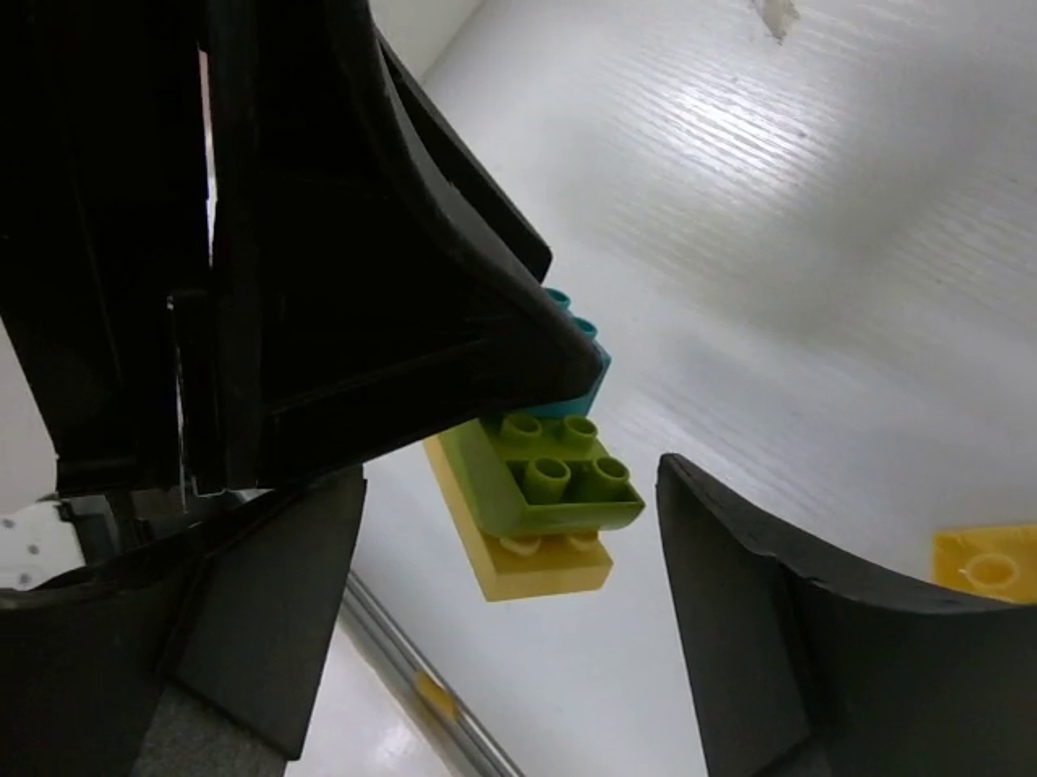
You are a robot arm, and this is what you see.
real length of the long lime-green studded plastic brick (meters)	0.04
